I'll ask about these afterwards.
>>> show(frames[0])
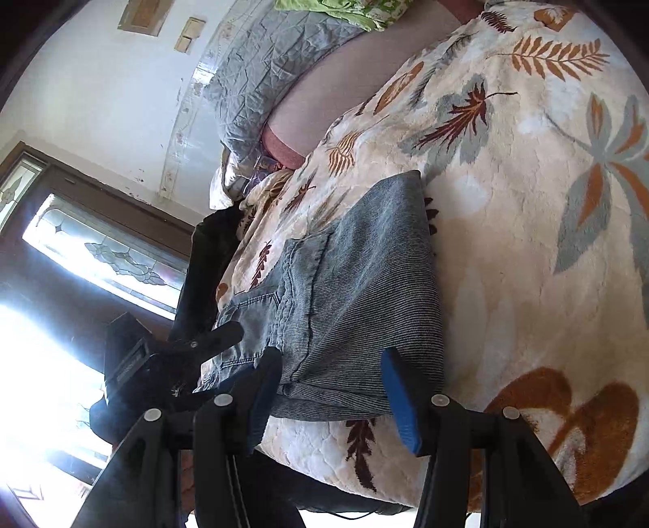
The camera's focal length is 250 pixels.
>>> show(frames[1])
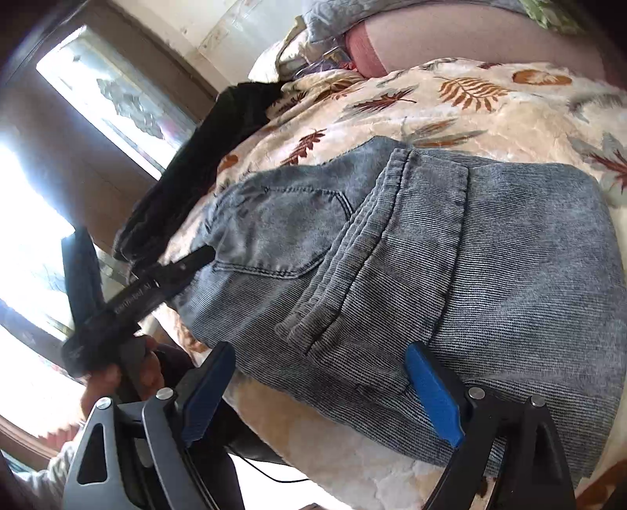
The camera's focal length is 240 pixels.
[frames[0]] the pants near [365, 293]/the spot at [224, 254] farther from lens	the spot at [224, 254]
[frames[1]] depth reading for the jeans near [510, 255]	106 millimetres
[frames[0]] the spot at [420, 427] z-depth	67 millimetres
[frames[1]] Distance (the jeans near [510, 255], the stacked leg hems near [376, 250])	85 millimetres
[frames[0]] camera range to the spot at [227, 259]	786 millimetres
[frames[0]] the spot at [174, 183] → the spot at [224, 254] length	811 millimetres
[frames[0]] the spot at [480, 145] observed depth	153 millimetres
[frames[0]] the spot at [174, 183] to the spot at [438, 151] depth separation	964 millimetres
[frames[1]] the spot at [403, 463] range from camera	93 millimetres
